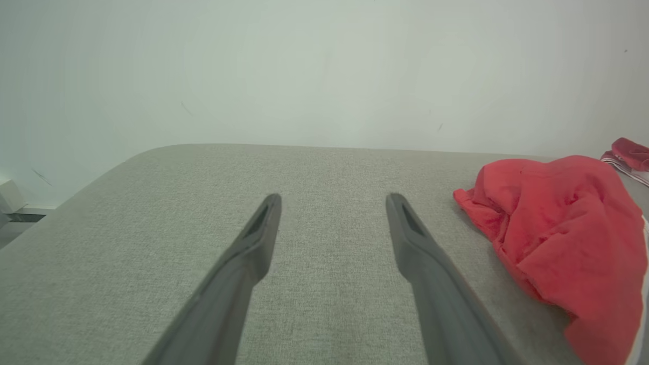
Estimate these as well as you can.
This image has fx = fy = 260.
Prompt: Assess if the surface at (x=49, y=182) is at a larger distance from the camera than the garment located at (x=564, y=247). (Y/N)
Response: Y

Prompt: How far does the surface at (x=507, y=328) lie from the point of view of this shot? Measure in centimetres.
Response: Approximately 18.2 centimetres.

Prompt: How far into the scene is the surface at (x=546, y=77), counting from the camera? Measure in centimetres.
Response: Approximately 55.7 centimetres.

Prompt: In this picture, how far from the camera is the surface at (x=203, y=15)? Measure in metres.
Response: 0.515 metres from the camera.

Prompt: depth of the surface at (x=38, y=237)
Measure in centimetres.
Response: I'd estimate 26.0 centimetres.

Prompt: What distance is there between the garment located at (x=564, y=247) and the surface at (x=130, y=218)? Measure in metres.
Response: 0.395 metres

